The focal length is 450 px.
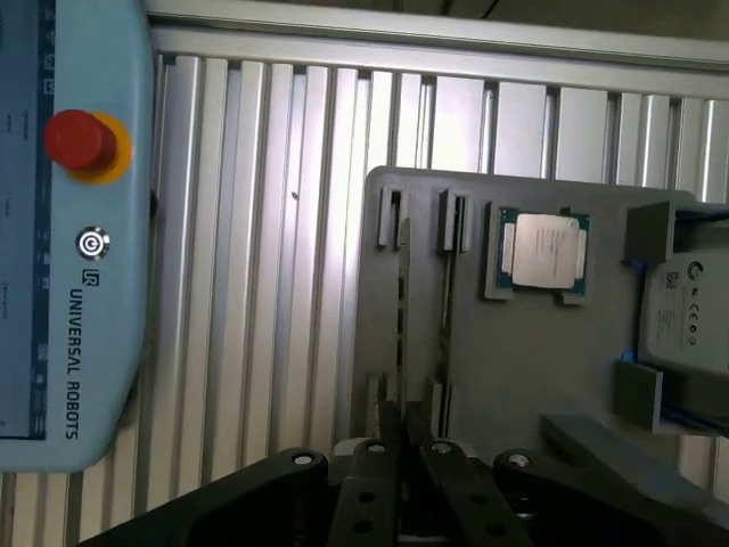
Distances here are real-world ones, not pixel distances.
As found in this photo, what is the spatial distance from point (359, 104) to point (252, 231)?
0.343 feet

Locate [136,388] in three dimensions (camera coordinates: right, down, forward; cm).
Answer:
(-13.9, 6.7, 27.2)

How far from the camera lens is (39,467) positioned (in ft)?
0.765

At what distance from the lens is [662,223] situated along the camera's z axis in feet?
0.785

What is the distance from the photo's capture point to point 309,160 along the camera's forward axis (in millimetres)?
279

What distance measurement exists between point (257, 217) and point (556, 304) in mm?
190

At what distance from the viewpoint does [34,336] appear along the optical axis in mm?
235

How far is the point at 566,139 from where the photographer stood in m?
0.281

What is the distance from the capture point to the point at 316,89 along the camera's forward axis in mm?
278

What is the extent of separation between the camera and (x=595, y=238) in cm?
26.2

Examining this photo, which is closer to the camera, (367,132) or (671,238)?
(671,238)

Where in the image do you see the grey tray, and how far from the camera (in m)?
(501, 376), 0.270 m

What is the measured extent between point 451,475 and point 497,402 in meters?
0.191

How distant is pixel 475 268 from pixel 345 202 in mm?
89

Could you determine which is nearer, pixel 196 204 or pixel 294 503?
pixel 294 503

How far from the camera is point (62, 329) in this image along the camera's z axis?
23.3 centimetres

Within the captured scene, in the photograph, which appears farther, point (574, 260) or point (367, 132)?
point (367, 132)

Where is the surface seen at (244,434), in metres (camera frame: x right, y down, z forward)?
(-0.074, 0.096, 0.276)
